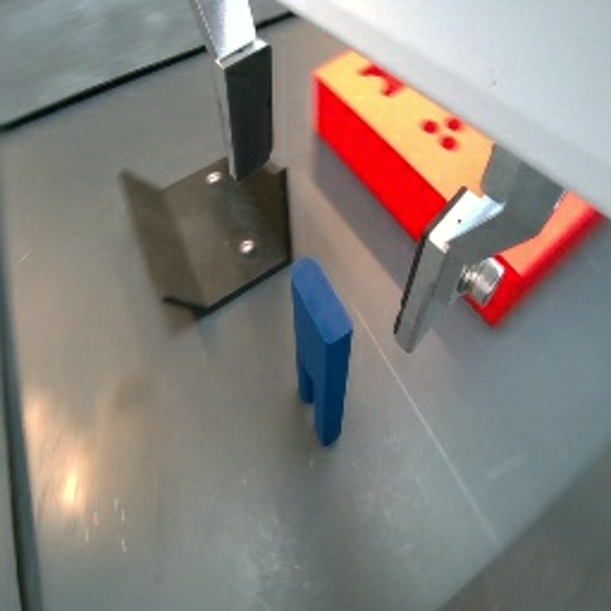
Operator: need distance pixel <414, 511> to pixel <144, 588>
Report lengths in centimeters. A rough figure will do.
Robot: 16 cm
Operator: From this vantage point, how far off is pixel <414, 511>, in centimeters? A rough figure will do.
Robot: 23 cm
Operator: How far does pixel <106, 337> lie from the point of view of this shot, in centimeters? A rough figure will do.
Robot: 29 cm
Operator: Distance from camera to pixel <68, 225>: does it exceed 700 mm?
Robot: nope
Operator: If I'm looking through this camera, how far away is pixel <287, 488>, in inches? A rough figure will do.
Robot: 9 in
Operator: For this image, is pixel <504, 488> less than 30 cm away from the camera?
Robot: yep
